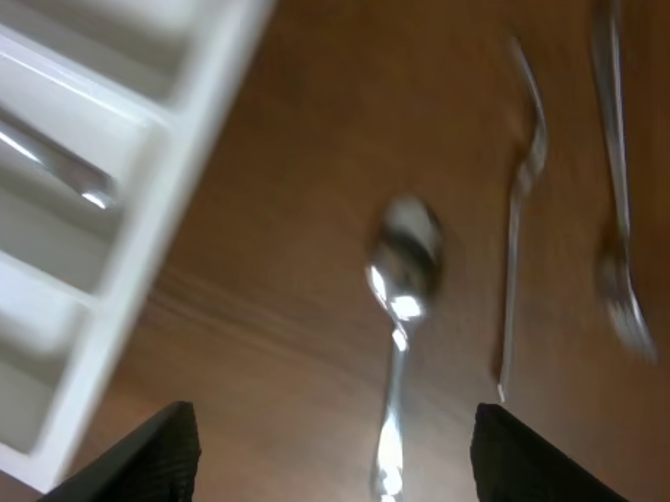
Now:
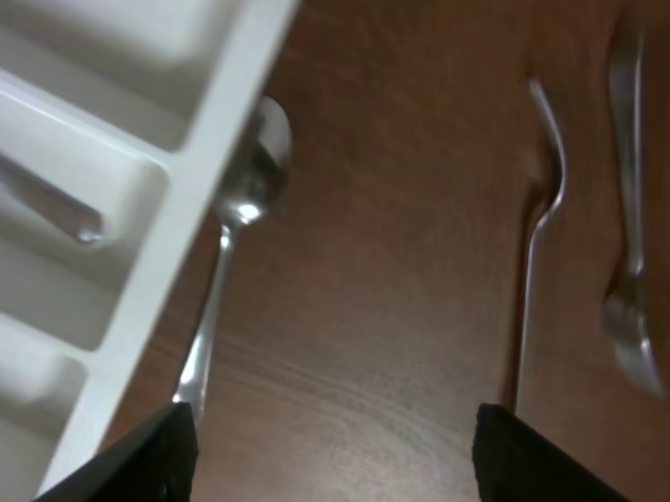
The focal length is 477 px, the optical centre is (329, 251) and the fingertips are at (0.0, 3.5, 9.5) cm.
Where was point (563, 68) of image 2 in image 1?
[543, 26]
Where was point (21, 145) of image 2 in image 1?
[41, 114]
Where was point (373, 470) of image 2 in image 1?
[366, 433]
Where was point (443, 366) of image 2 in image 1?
[431, 326]
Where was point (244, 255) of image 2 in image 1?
[237, 213]
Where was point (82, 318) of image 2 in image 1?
[89, 268]
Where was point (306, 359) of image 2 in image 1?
[296, 315]
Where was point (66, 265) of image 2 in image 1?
[76, 222]
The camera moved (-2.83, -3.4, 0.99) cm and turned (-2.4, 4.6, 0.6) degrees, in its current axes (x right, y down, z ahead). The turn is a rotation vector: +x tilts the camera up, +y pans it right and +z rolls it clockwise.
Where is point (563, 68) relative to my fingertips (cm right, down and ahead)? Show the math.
Match in image 1: (543, 26)
Lens distortion: small
Without the rotation = (543, 26) rotated by (2.4, -4.6, -0.6) degrees = (500, 7)
Shift in x = 500 - 563 = -63 px
Pixels from centre = 500 - 329 = 171 px
Depth = (focal length * move right - pixels from centre * move ahead) / shift = (477 * (-2.83) - 171 * 0.99) / (-63) = (-1349.91 - 169.29) / (-63) = -1519.2 / (-63) = 24.1 cm
Right of the camera: about 12.0 cm
Down from the camera: about -9.4 cm
Offset = (right, down, depth) - fingertips = (12.0, -9.4, 24.1) - (0.0, 3.5, 9.5) = (12.0, -12.9, 14.6) cm
Between the fingers? no
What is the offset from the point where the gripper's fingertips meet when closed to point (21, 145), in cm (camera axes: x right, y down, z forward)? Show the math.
Match in image 1: (41, 114)
Lens distortion: small
Without the rotation = (41, 114) rotated by (2.4, -4.6, -0.6) degrees = (-20, 87)
Shift in y = 87 - 145 = -58 px
Pixels from centre = 87 - 251 = -164 px
Depth = (focal length * move down - pixels from centre * move ahead) / shift = (477 * (-3.4) - (-164) * 0.99) / (-58) = (-1621.8 - (-162.36)) / (-58) = -1459.44 / (-58) = 25.2 cm
Right of the camera: about -16.5 cm
Down from the camera: about -5.7 cm
Offset = (right, down, depth) - fingertips = (-16.5, -5.7, 25.2) - (0.0, 3.5, 9.5) = (-16.5, -9.2, 15.7) cm
Between the fingers? no
